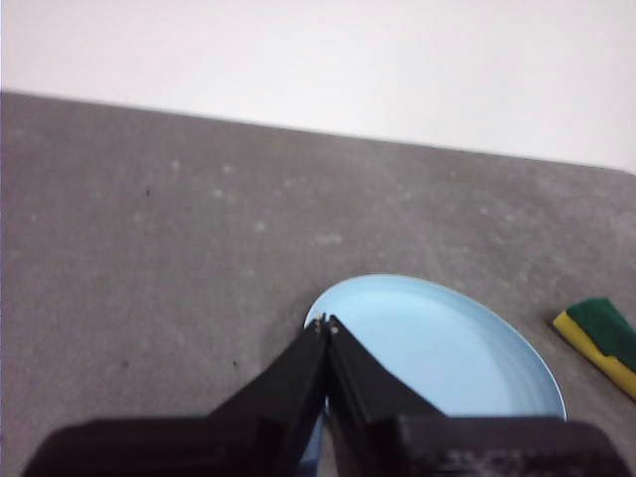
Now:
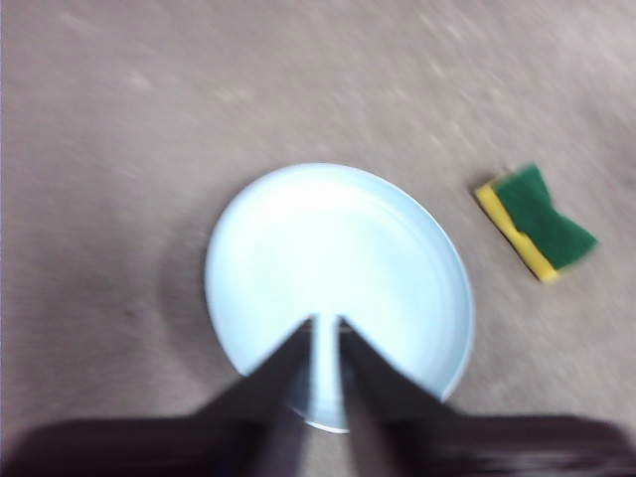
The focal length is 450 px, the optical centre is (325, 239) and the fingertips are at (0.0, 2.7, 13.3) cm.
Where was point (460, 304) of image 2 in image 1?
[552, 406]
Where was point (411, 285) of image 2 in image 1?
[496, 383]
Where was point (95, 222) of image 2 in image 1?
[219, 300]
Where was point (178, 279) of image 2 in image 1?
[277, 347]
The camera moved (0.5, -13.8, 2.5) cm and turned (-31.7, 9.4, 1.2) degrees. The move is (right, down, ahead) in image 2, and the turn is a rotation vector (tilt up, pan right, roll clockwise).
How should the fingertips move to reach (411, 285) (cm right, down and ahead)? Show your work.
Match in image 1: (496, 383)
Lens distortion: small
With the camera's turn undone = (496, 383) rotated by (31.7, -9.4, -1.2) degrees = (412, 123)
Disparity in y = 123 - 285 = -162 px
Pixels from centre = 123 - 239 = -116 px
Depth = (focal length * move down - pixels from centre * move ahead) / disparity = (450 * (-13.8) - (-116) * 2.5) / (-162) = (-6210 - (-290)) / (-162) = -5920 / (-162) = 36.5 cm
Right of the camera = (x - centre x) * depth / focal length = (411 - 325) * 36.5 / 450 = 7.0 cm
Down from the camera = (y - centre y) * depth / focal length = (285 - 239) * 36.5 / 450 = 3.7 cm
Offset = (right, down, depth) - fingertips = (7.0, 3.7, 36.5) - (0.0, 2.7, 13.3) = (7.0, 1.0, 23.2) cm
Is that point where the fingertips would close? no
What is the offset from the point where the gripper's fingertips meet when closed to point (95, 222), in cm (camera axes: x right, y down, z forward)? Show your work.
Match in image 1: (219, 300)
Lens distortion: small
With the camera's turn undone = (219, 300) rotated by (31.7, -9.4, -1.2) degrees = (121, 38)
Disparity in y = 38 - 222 = -184 px
Pixels from centre = 38 - 239 = -201 px
Depth = (focal length * move down - pixels from centre * move ahead) / disparity = (450 * (-13.8) - (-201) * 2.5) / (-184) = (-6210 - (-502.5)) / (-184) = -5707.5 / (-184) = 31.0 cm
Right of the camera = (x - centre x) * depth / focal length = (95 - 325) * 31.0 / 450 = -15.8 cm
Down from the camera = (y - centre y) * depth / focal length = (222 - 239) * 31.0 / 450 = -1.2 cm
Offset = (right, down, depth) - fingertips = (-15.8, -1.2, 31.0) - (0.0, 2.7, 13.3) = (-15.8, -3.9, 17.7) cm
Is that point where the fingertips would close? no
